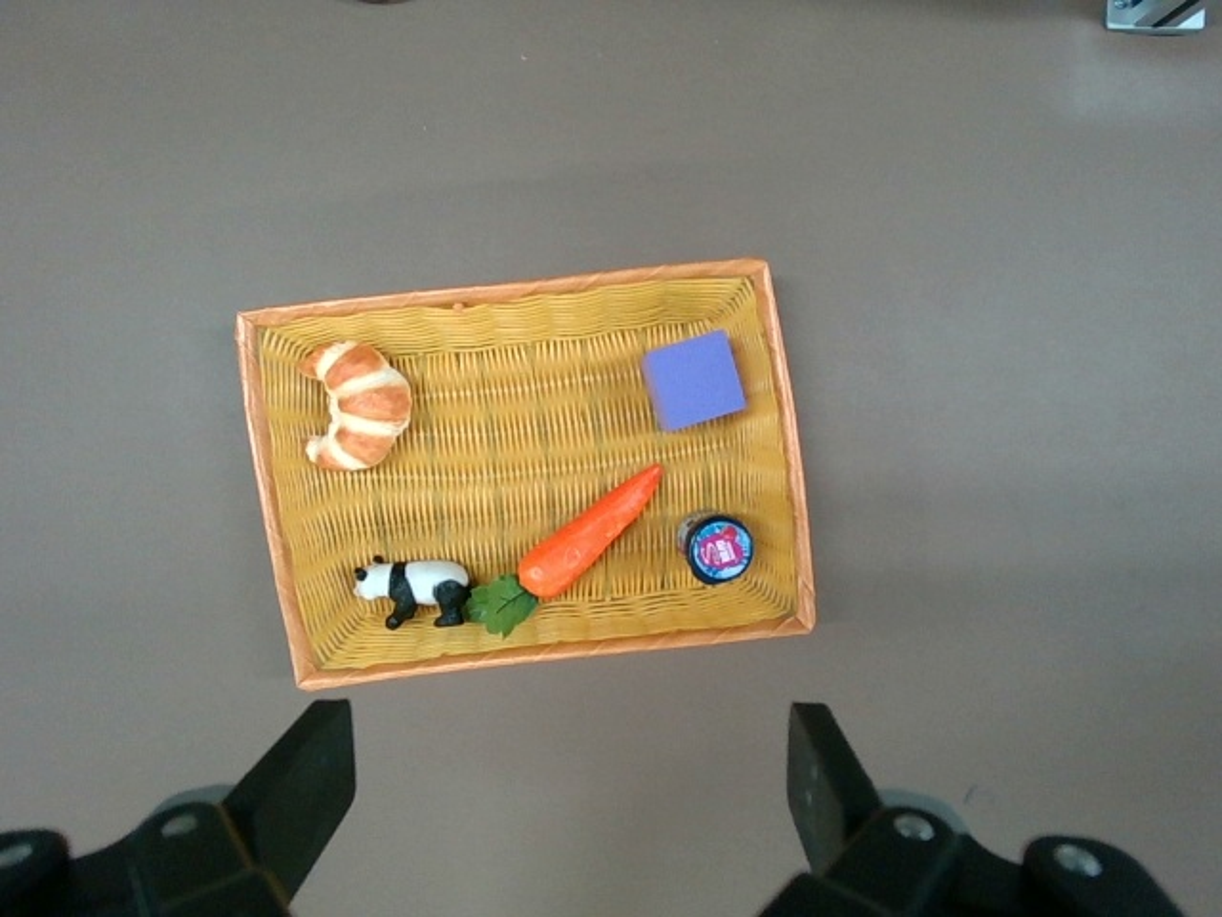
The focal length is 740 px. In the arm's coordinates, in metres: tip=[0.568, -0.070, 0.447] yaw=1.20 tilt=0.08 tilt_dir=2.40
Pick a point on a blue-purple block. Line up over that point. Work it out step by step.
Blue-purple block: at (694, 381)
Spot straight below the gripper: (590, 538)
Gap right in the picture ≈ 0.078 m
Gap up in the picture ≈ 0.118 m
Picture right, in the arm's axes = (cos(yaw), sin(yaw)) = (cos(1.20), sin(1.20)) = (0.362, 0.932)
Picture up, in the arm's axes = (-sin(yaw), cos(yaw)) = (-0.932, 0.362)
Move = gap right × picture right + gap up × picture up = 0.078 × (0.362, 0.932) + 0.118 × (-0.932, 0.362) = (-0.082, 0.115) m
Target = tip + move = (0.568, -0.070) + (-0.082, 0.115) = (0.486, 0.045) m
Distance to move = √((-0.082)² + 0.115²) = 0.141 m
Lined up already (within 0.02 m)? 0.141 ≥ 0.02, so no
